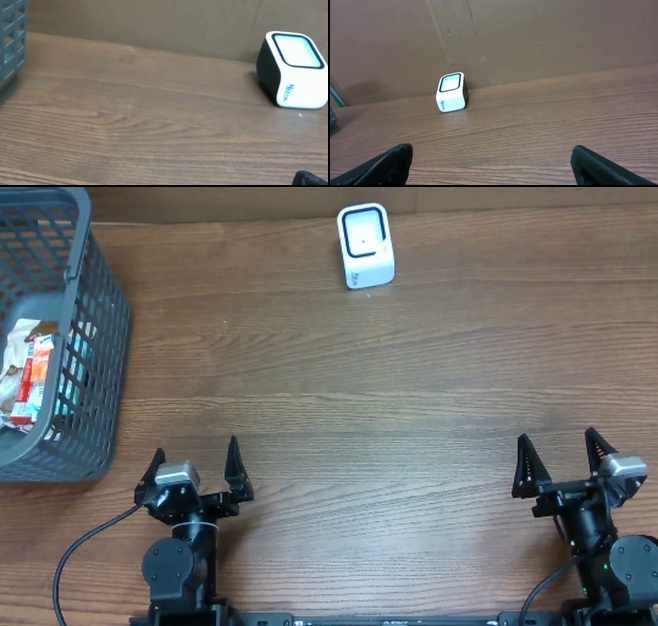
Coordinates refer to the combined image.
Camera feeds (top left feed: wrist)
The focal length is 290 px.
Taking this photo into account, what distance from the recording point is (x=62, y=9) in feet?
1.968

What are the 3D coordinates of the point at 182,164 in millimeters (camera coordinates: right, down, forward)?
(21, 84, 346)

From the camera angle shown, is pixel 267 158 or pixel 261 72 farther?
pixel 261 72

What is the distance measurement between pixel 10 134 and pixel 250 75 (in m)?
0.441

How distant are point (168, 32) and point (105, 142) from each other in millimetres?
334

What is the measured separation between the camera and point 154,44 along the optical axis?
63.2cm

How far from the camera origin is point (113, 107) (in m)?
0.419

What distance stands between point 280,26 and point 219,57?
0.133 meters

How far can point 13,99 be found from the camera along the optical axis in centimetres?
39.3

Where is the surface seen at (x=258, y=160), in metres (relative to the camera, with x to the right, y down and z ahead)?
(0.116, 0.084, 0.374)

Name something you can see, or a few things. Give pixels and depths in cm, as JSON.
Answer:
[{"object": "scanner", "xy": [295, 70], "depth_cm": 47.6}]

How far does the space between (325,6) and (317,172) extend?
35.0cm

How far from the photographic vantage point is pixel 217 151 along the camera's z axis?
1.232ft

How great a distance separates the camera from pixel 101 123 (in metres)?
0.382

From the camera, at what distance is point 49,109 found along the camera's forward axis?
38.9 cm

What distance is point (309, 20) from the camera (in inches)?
23.28

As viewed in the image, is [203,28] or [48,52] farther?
[203,28]

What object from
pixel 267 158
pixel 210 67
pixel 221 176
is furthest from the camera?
pixel 210 67
